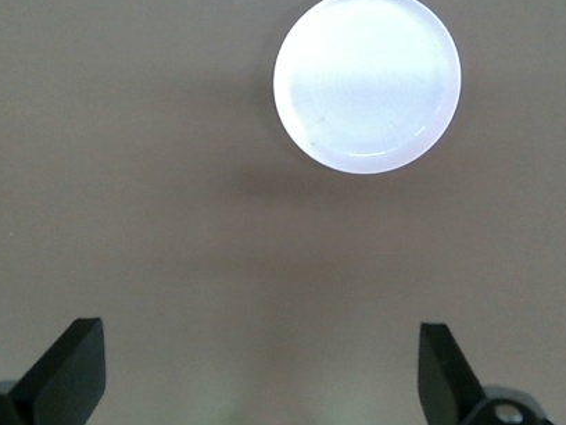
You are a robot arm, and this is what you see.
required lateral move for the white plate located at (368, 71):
right
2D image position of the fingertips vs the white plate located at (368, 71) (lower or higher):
lower
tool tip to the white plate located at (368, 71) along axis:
39.2 centimetres
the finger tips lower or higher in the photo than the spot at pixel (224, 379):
higher
